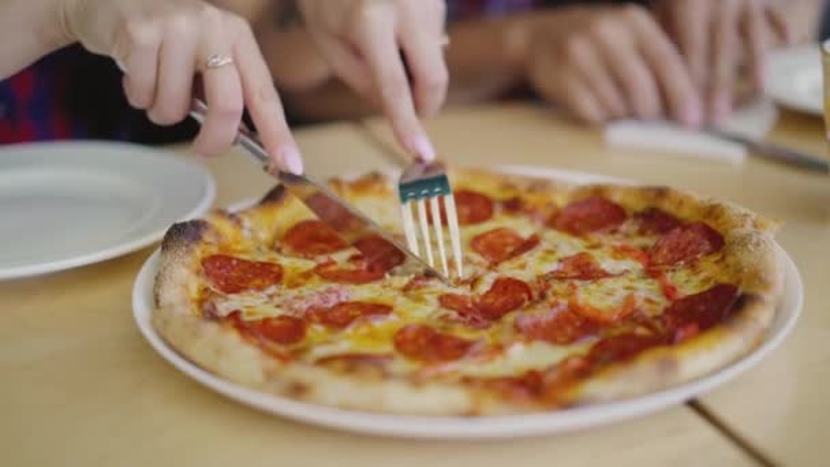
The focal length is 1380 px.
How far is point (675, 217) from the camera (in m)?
0.697
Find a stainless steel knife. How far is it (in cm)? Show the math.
Position in the image: (329, 208)
Edge pixels: (193, 104), (449, 281)
Size in the image = √((449 − 193)² + (281 − 104)²) = 311 px
Real size ≈ 15.2 cm
Distance = focal length × real size / size in the image = 1380 × 15.2 / 311 = 67.4 cm
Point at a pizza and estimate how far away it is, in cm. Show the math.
Position in the image: (492, 322)
Edge pixels: (153, 312), (781, 284)
Size in the image = √((781 − 153)² + (312 − 284)²) = 629 px
Real size ≈ 27.9 cm
Distance = focal length × real size / size in the image = 1380 × 27.9 / 629 = 61.2 cm
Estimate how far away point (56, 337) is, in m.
0.641
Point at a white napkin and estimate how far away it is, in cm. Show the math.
Position in the image: (696, 139)
Edge pixels: (605, 141), (774, 124)
Size in the image = √((774 − 605)² + (141 − 124)²) = 170 px
Real size ≈ 10.9 cm
Distance = focal length × real size / size in the image = 1380 × 10.9 / 170 = 88.5 cm
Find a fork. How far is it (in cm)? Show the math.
Position in the image: (418, 200)
Edge pixels: (417, 163), (447, 276)
Size in the image = √((447 − 417)² + (276 − 163)²) = 117 px
Real size ≈ 5.6 cm
Distance = focal length × real size / size in the image = 1380 × 5.6 / 117 = 66.1 cm
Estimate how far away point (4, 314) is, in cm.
66.2
